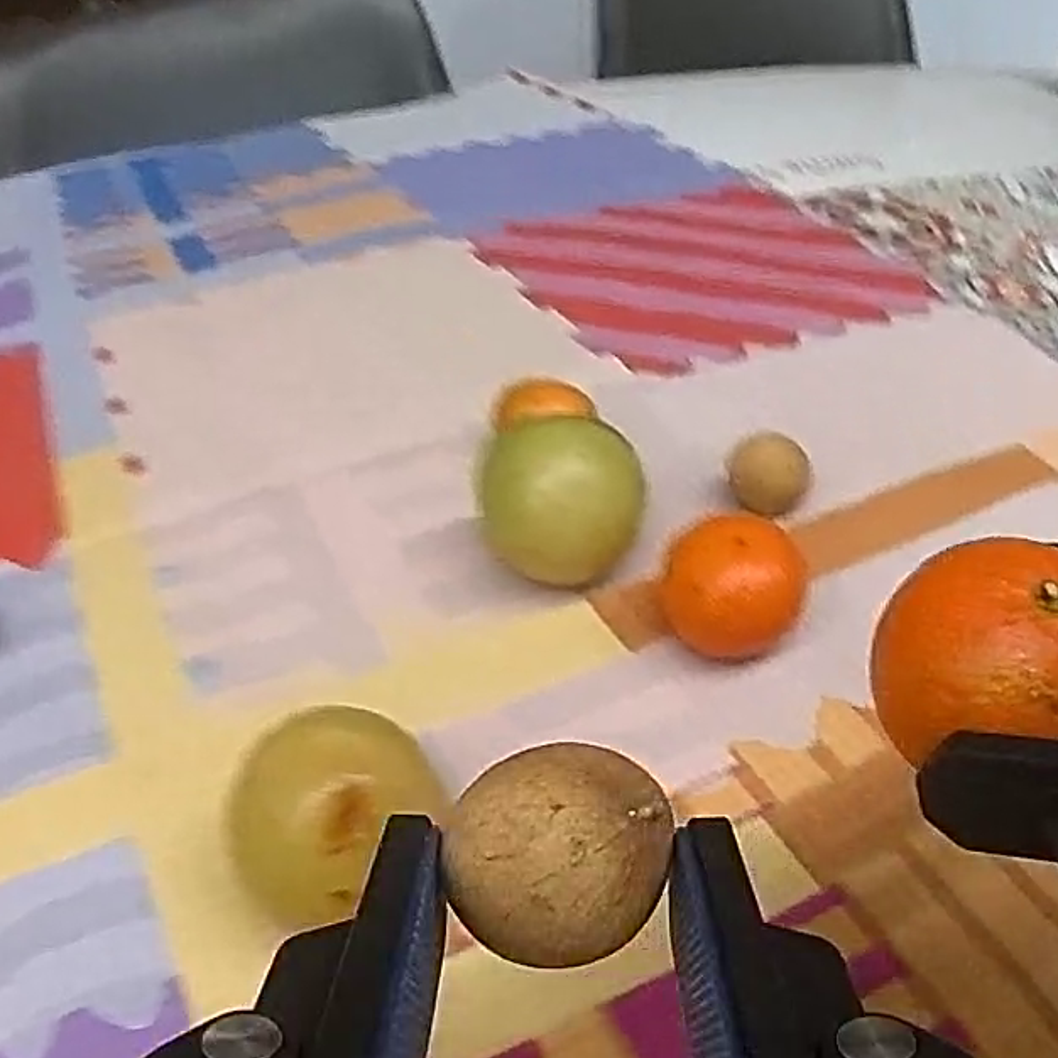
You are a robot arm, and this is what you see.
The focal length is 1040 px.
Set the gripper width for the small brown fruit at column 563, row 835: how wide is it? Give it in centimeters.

To fit around the small brown fruit at column 563, row 835, the fingers should spread 2.6 centimeters.

